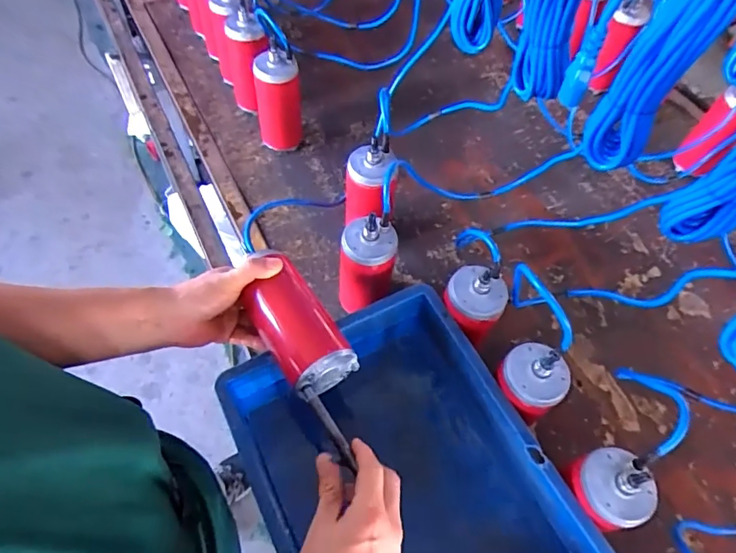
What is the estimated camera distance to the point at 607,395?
28.79 inches

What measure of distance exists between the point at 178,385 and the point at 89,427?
1228 millimetres

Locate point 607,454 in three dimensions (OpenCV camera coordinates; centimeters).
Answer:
(25.4, 18.8, 51.6)

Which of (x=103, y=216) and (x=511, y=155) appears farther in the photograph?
(x=103, y=216)

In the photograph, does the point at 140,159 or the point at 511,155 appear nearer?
the point at 511,155

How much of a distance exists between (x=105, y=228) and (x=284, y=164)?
135.8 centimetres

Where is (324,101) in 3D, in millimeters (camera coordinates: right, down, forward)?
(-97, -391, 1091)

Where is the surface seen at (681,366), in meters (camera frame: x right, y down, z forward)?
(0.486, 0.139, 0.758)

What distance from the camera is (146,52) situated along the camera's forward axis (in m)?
1.107

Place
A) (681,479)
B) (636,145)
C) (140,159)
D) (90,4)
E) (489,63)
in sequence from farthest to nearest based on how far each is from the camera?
(90,4), (140,159), (489,63), (681,479), (636,145)

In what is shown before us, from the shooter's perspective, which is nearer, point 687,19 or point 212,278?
point 687,19

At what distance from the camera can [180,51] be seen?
1.069 m

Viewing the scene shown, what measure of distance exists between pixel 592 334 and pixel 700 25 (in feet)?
1.642

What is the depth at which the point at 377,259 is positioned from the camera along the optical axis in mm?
630

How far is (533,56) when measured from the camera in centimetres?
56.1

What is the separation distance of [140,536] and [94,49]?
226.7cm

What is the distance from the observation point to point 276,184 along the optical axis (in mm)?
908

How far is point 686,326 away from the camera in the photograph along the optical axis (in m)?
0.798

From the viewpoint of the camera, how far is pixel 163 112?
999mm

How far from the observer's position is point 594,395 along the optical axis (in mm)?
730

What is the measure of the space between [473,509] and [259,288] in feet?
1.289

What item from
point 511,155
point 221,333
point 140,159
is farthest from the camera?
point 140,159

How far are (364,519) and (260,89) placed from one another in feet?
2.284
